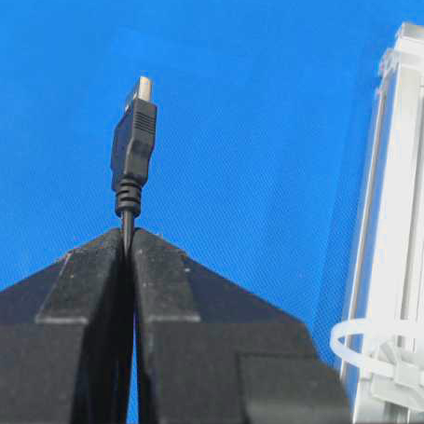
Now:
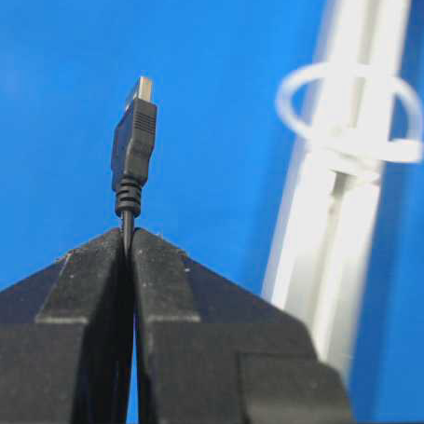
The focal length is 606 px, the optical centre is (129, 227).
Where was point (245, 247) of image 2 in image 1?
out of view
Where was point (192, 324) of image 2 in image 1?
on the gripper
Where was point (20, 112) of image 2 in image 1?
hidden
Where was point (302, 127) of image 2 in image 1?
[356, 359]
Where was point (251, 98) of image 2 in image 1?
[290, 285]
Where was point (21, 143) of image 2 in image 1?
hidden
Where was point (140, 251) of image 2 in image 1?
on the gripper
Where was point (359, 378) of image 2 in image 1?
out of view
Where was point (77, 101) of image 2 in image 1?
hidden
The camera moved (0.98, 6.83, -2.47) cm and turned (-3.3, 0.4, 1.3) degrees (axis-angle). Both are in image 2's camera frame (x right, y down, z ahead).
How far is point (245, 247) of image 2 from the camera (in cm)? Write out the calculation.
In image 1: out of view, so can't triangulate
Depth by eye ≈ 25.2 cm
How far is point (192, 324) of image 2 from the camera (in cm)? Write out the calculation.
In image 1: it moves with the camera, so can't triangulate
Depth by eye ≈ 7.9 cm
